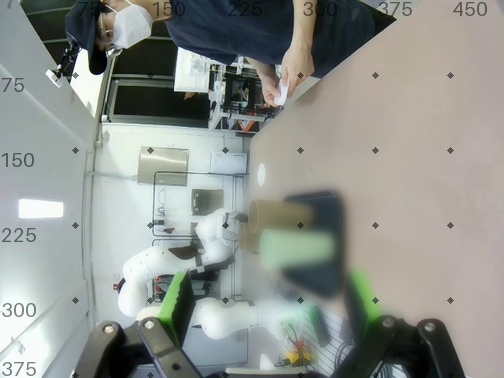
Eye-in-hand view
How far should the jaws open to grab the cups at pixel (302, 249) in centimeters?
7.5 cm or so.
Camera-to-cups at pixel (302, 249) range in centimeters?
Looks like 59.9 cm.
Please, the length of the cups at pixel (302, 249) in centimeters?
Estimated 17.7 cm.
